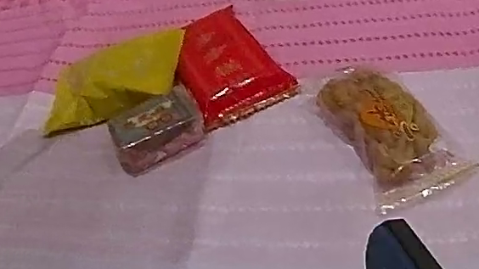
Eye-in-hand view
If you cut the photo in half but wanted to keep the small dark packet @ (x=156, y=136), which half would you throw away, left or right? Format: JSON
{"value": "right"}
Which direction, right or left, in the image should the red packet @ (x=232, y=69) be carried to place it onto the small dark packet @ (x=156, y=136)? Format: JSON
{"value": "left"}
